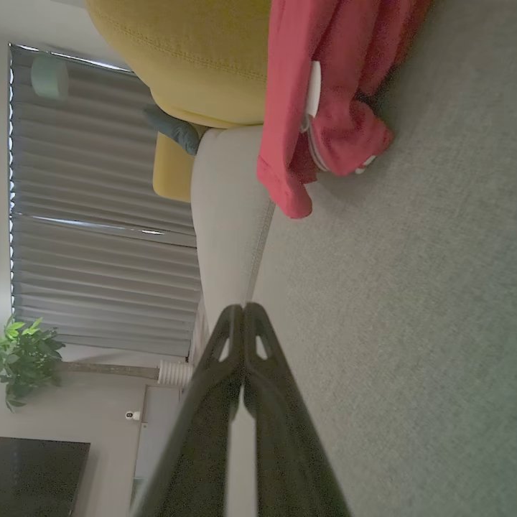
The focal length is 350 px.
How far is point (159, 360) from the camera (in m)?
4.490
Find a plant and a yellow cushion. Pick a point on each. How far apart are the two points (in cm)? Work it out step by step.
Plant: pixel (24, 357), depth ≈ 332.2 cm
Yellow cushion: pixel (190, 44), depth ≈ 46.5 cm
Gap across the image ≈ 221.8 cm
Depth gap = 332.2 - 46.5 = 285.7 cm
Distance = √(gap across the image² + depth gap²) = √(221.8² + 285.7²) = 361.7 cm
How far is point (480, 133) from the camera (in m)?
0.142
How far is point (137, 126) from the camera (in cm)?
351.5
